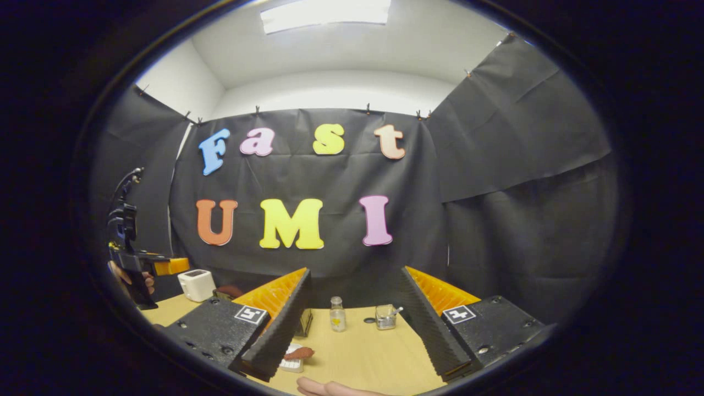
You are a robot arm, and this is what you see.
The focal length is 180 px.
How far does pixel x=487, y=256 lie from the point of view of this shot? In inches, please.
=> approx. 24.5 in
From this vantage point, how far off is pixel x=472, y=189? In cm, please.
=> approx. 74.7 cm
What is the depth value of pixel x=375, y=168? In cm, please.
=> approx. 105.2 cm
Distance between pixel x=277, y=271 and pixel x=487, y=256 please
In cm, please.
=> approx. 108.0 cm
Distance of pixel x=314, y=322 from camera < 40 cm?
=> nope
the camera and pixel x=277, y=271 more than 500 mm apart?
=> yep
